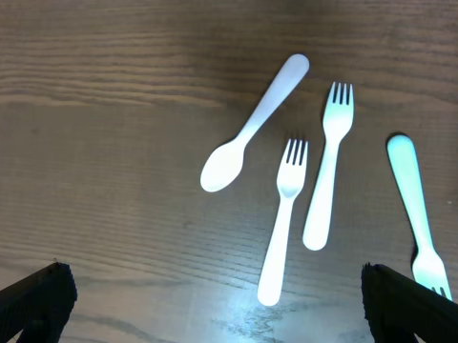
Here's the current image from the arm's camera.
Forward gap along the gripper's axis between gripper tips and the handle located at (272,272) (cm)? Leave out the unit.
15.5
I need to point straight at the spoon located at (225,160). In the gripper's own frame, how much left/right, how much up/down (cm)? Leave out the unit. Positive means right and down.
[1.2, 5.3]
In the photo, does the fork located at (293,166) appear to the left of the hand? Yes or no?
no
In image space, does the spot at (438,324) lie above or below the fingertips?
below
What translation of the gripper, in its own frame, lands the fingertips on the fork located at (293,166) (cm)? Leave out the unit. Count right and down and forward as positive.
[7.7, 5.4, 20.0]
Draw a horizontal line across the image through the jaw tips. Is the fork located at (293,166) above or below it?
above
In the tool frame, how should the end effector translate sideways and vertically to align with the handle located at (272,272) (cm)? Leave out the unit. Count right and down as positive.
[5.7, 14.8]
